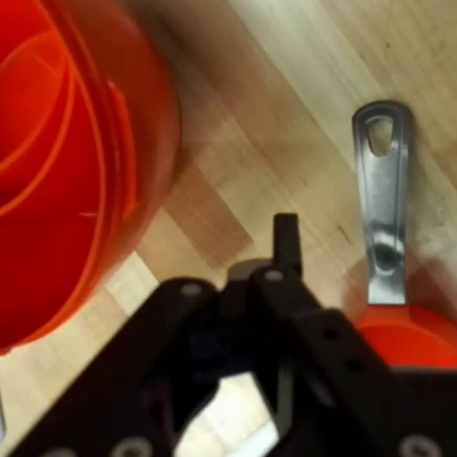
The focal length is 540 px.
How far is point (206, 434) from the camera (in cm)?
25.9
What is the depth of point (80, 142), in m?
0.164
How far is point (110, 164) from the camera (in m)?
0.140
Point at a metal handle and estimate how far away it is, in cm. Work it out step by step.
Location: (382, 169)
Edges: (382, 101), (382, 304)
Apparent size = 304 - 101 = 203 px
Actual size: about 7.1 cm
Distance = focal length * actual size / apparent size = 540 * 7.1 / 203 = 18.9 cm
